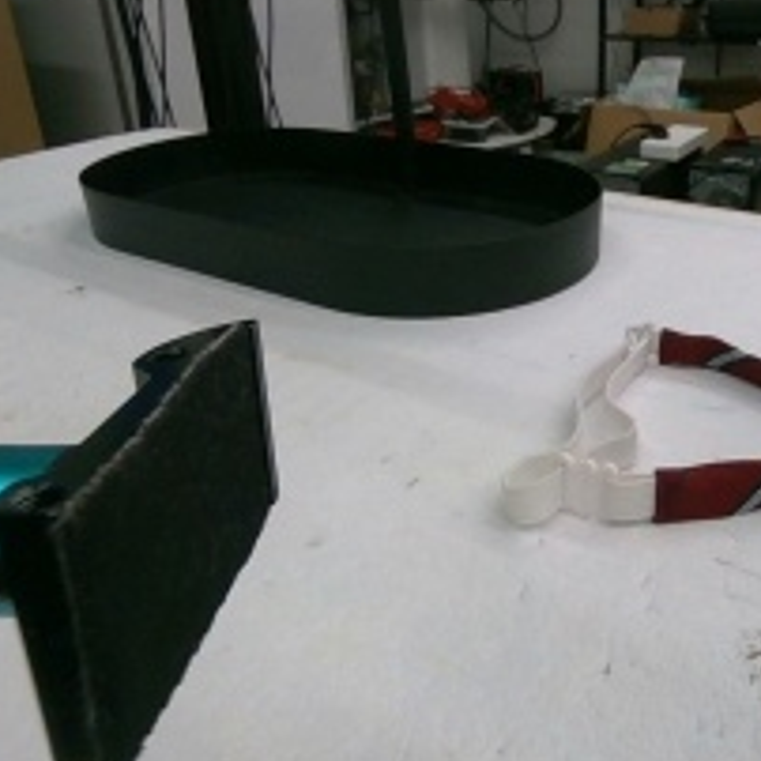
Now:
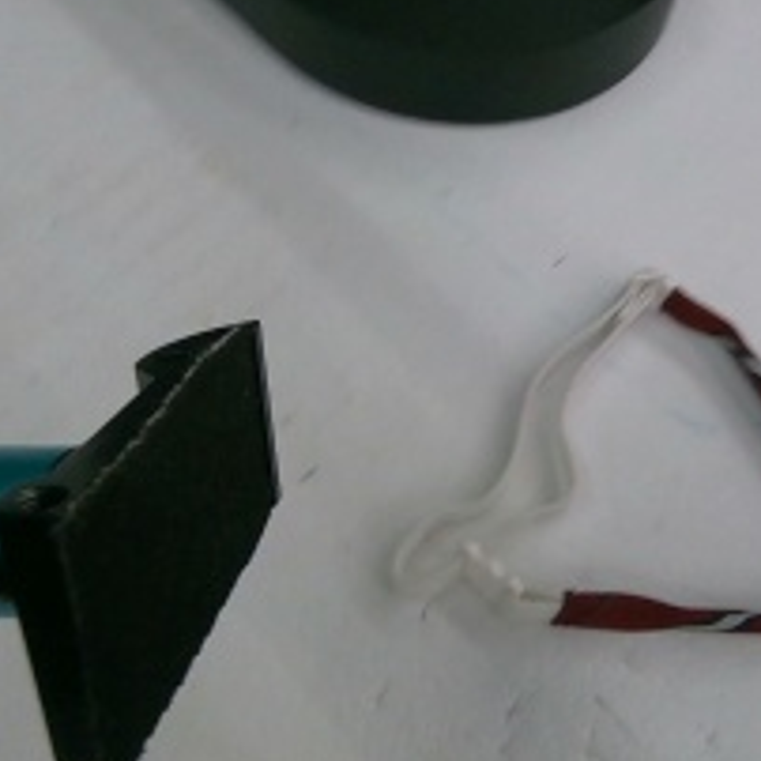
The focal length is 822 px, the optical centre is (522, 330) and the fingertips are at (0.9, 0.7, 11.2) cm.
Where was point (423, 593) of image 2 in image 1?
[535, 521]
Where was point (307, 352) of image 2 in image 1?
[394, 425]
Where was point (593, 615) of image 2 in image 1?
[684, 486]
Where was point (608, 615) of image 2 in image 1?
[696, 483]
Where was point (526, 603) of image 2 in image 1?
[626, 482]
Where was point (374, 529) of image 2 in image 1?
[478, 499]
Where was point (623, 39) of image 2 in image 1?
[572, 235]
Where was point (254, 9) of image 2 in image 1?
[310, 274]
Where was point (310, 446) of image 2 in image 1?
[410, 468]
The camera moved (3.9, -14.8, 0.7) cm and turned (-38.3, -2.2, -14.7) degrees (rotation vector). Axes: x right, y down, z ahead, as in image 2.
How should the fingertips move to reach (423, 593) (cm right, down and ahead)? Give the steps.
Match in image 1: (535, 521)
Lens distortion: small
Without the rotation = (535, 521) rotated by (38.3, 2.2, 14.7) degrees = (594, -49)
Disparity in y = -49 - 593 = -642 px
Pixels from centre = -49 - 330 = -379 px
Depth = (focal length * move down - pixels from centre * move ahead) / disparity = (822 * (-14.8) - (-379) * 0.7) / (-642) = (-12165.6 - (-265.3)) / (-642) = -11900.3 / (-642) = 18.5 cm
Right of the camera = (x - centre x) * depth / focal length = (423 - 522) * 18.5 / 822 = -2.2 cm
Down from the camera = (y - centre y) * depth / focal length = (593 - 330) * 18.5 / 822 = 5.9 cm
Offset = (right, down, depth) - fingertips = (-2.2, 5.9, 18.5) - (0.9, 0.7, 11.2) = (-3.1, 5.2, 7.3) cm
Between the fingers? no
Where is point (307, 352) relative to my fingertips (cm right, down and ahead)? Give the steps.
Match in image 1: (394, 425)
Lens distortion: small
Without the rotation = (394, 425) rotated by (38.3, 2.2, 14.7) degrees = (465, -211)
Disparity in y = -211 - 352 = -563 px
Pixels from centre = -211 - 330 = -541 px
Depth = (focal length * move down - pixels from centre * move ahead) / disparity = (822 * (-14.8) - (-541) * 0.7) / (-563) = (-12165.6 - (-378.7)) / (-563) = -11786.9 / (-563) = 20.9 cm
Right of the camera = (x - centre x) * depth / focal length = (307 - 522) * 20.9 / 822 = -5.5 cm
Down from the camera = (y - centre y) * depth / focal length = (352 - 330) * 20.9 / 822 = 0.6 cm
Offset = (right, down, depth) - fingertips = (-5.5, 0.6, 20.9) - (0.9, 0.7, 11.2) = (-6.4, -0.1, 9.7) cm
Between the fingers? no
